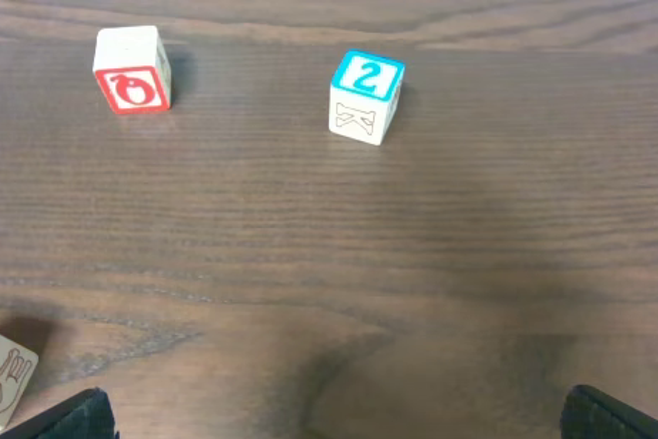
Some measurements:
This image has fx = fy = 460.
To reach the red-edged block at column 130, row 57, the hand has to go left.
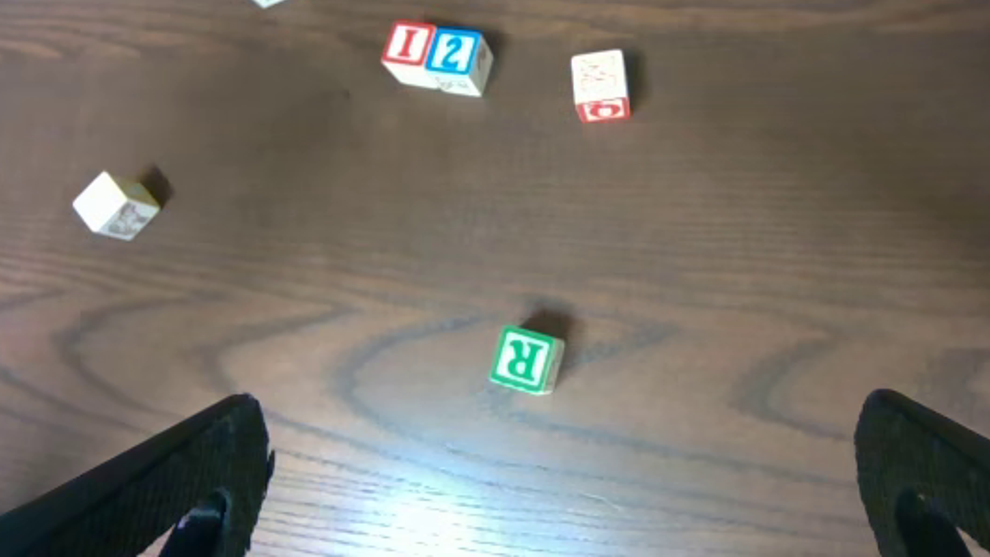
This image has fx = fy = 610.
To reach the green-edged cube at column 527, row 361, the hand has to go left.
